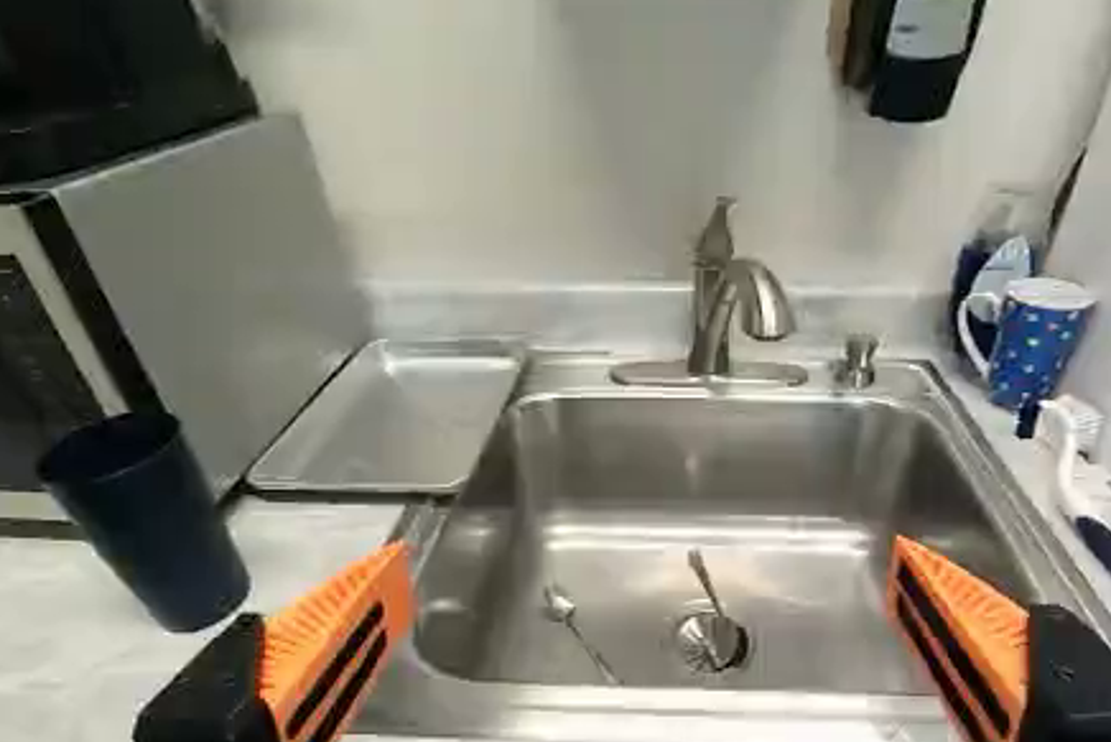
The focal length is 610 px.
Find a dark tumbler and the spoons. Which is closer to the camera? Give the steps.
Dark tumbler: at (151, 526), depth: about 41.1 cm
Spoons: at (704, 580), depth: about 75.4 cm
Compare the depths: 41.1 < 75.4
Closer to the camera: dark tumbler
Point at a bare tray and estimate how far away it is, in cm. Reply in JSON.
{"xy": [398, 421], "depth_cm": 70.2}
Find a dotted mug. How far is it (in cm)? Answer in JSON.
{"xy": [1035, 340], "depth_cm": 64.0}
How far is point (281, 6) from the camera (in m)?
0.649
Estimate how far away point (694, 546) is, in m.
0.793
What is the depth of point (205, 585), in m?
0.459
